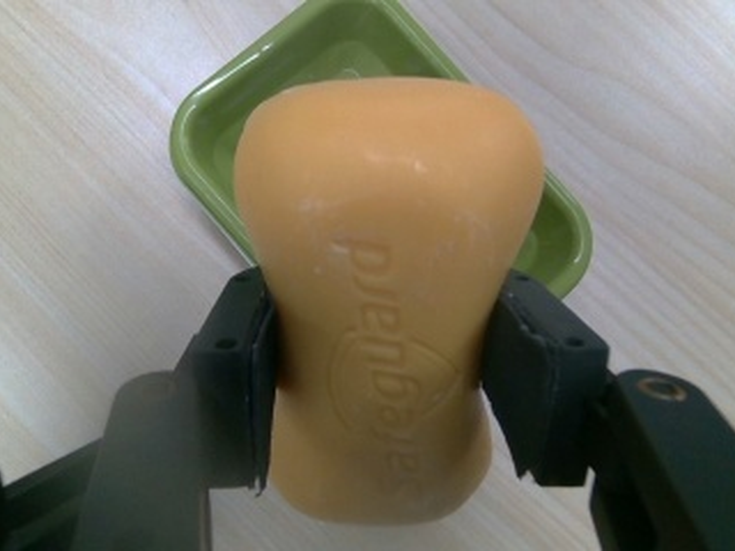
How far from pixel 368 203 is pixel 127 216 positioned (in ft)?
0.486

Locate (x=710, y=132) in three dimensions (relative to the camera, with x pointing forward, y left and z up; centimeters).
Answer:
(21.6, -14.2, 6.0)

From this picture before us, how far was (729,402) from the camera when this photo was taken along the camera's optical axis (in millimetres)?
209

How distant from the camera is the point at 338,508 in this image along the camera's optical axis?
3.69 inches

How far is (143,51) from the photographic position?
7.55 inches

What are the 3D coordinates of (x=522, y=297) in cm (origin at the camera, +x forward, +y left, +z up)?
(8.7, -2.6, -0.4)

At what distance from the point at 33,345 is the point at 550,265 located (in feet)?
0.624

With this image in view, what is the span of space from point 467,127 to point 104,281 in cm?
16.0

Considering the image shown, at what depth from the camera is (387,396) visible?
0.083 metres

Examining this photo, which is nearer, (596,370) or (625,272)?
(596,370)

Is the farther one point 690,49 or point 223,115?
point 690,49

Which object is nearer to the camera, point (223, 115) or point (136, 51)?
point (223, 115)

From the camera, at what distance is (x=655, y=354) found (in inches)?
8.11

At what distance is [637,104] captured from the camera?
214 mm

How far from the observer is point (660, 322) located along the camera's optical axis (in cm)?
20.7

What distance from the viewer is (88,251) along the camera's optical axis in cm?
18.3

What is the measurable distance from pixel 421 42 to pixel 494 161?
0.109 meters

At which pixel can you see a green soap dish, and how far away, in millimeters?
[547,235], 180 millimeters
